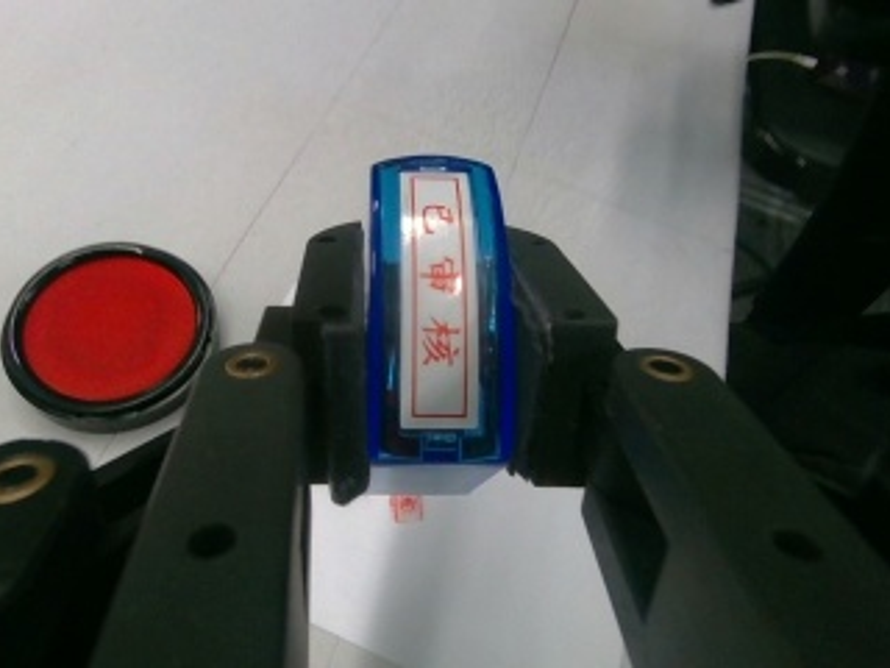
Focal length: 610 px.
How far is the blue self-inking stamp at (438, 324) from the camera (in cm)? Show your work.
Actual span: about 2.0 cm
Endpoints: (368, 324), (513, 324)
Span in pixels = 513 - 368 = 145 px
Depth = focal length * actual span / span in pixels = 610 * 2.0 / 145 = 8.4 cm
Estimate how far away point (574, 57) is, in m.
0.334
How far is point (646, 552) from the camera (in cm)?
7.3
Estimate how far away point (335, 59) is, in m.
0.306
